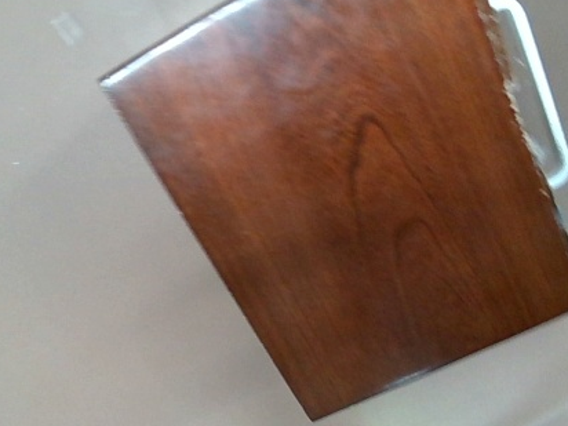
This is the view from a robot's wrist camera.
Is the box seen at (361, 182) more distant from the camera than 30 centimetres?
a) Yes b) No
a) Yes
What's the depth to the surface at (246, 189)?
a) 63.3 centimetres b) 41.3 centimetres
b) 41.3 centimetres
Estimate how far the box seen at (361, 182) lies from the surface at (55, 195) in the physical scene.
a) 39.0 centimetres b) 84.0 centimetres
a) 39.0 centimetres
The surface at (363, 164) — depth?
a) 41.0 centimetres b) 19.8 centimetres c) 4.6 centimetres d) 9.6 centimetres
a) 41.0 centimetres
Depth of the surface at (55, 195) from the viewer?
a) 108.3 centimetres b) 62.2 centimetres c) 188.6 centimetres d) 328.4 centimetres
b) 62.2 centimetres
